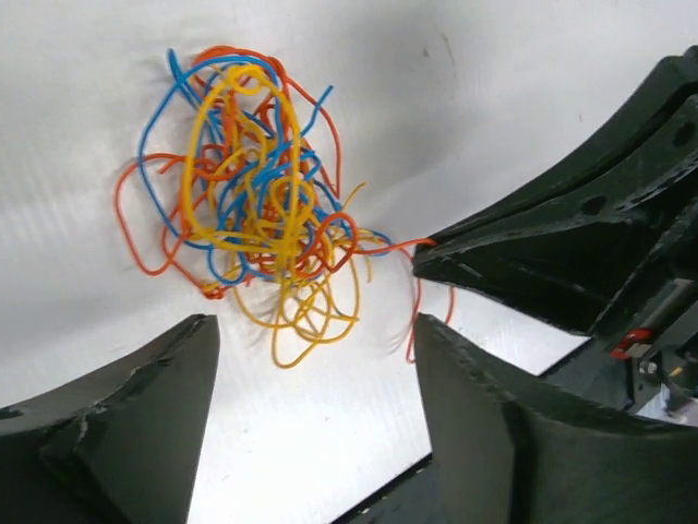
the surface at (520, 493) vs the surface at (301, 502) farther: The surface at (301, 502).
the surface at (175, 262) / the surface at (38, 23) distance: 9.9 centimetres.
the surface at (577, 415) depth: 7.2 centimetres.
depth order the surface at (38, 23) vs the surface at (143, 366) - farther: The surface at (38, 23).
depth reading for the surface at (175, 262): 19.7 centimetres.
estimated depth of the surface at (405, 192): 25.8 centimetres.
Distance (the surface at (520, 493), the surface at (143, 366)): 7.3 centimetres.
